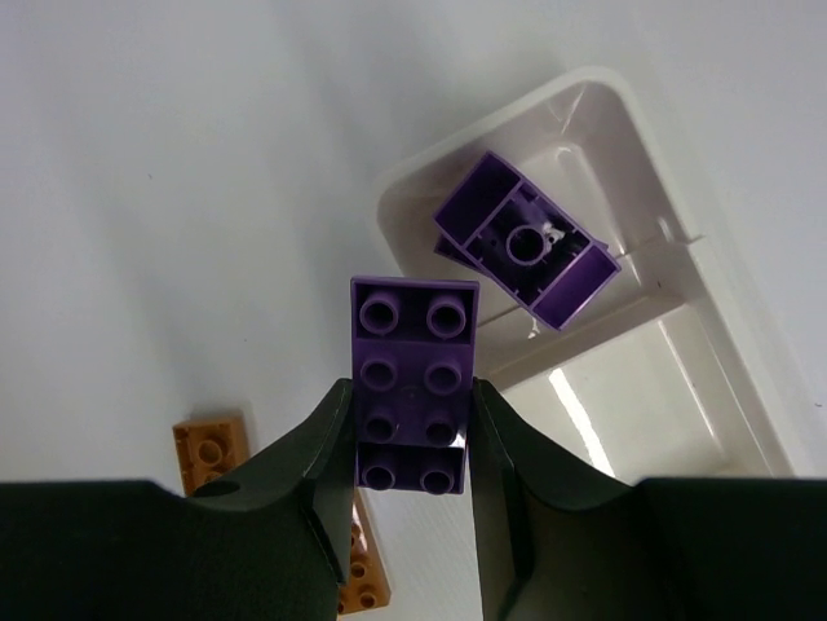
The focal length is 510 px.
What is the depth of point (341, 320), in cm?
24.3
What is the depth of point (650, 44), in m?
0.216
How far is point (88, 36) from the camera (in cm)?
24.0
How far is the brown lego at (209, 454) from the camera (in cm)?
25.1
